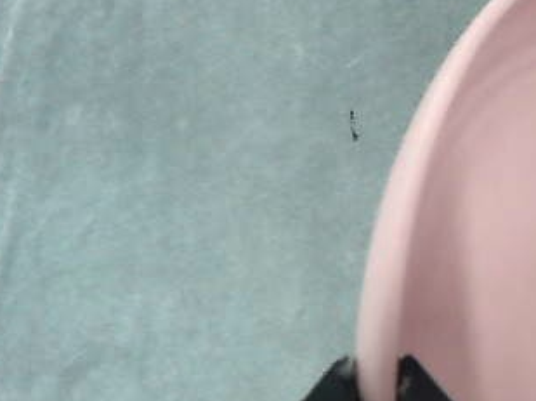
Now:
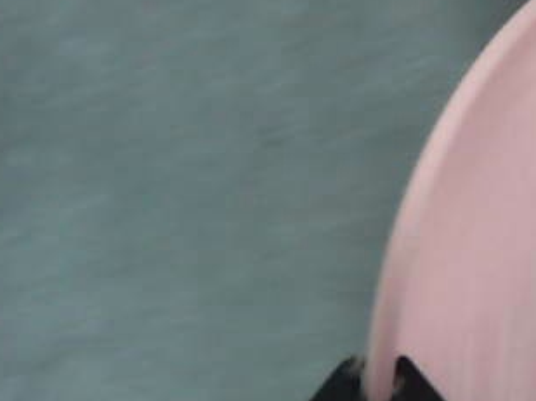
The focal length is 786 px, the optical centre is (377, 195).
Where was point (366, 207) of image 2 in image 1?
hidden
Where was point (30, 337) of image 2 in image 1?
[62, 329]
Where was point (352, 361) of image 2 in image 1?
on the gripper
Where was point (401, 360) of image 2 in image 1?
on the gripper
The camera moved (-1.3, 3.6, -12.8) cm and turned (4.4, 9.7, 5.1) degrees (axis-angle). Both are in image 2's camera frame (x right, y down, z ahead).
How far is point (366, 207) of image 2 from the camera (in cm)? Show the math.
Same point in image 1: hidden, so can't triangulate
Estimated depth: about 47.3 cm
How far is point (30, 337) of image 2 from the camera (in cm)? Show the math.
Same point in image 1: (62, 329)
Lens distortion: small
Without the rotation = (62, 329) rotated by (-4.4, -9.7, -5.1) degrees = (-95, 444)
Parallax in x = -95 - 30 = -125 px
Pixels from centre = -95 - 377 = -472 px
Depth = (focal length * move right - pixels from centre * move ahead) / parallax = (786 * (-1.3) - (-472) * (-12.8)) / (-125) = (-1021.8 - 6041.6) / (-125) = -7063.4 / (-125) = 56.5 cm
